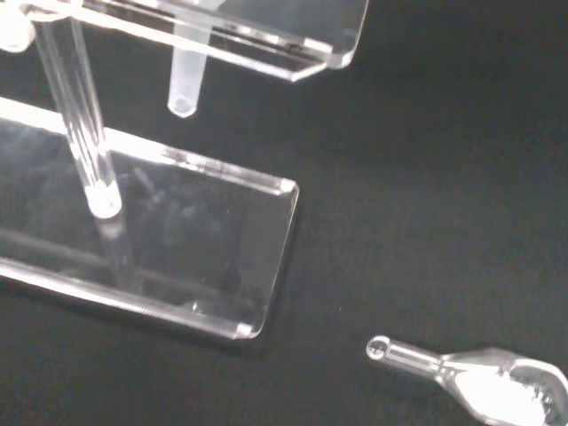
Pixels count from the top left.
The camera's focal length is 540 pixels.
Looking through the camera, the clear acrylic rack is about 30.2 cm away.
